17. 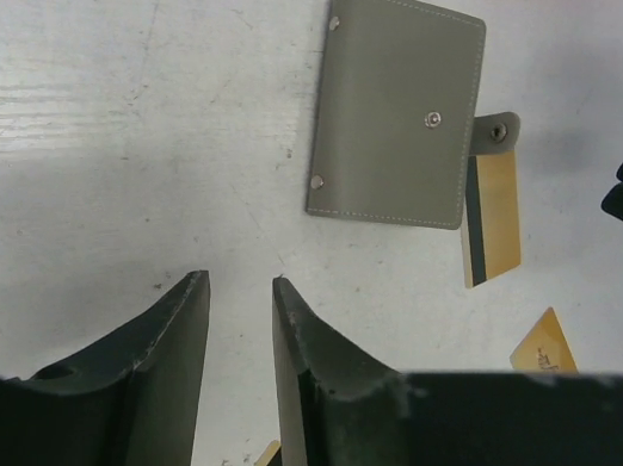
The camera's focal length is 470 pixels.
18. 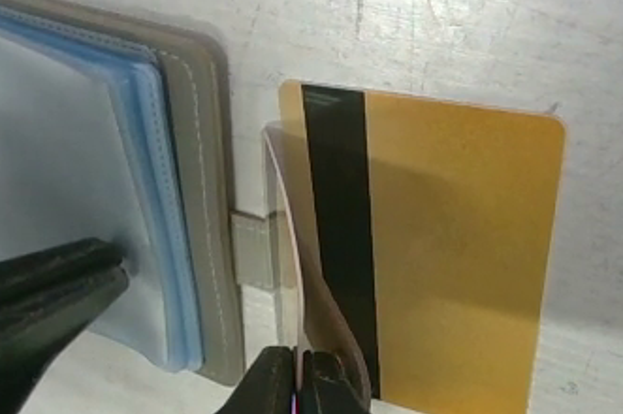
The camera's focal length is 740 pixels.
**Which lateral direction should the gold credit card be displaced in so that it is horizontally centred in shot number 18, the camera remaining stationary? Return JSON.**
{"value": "left"}

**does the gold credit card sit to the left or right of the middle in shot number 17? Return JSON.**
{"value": "right"}

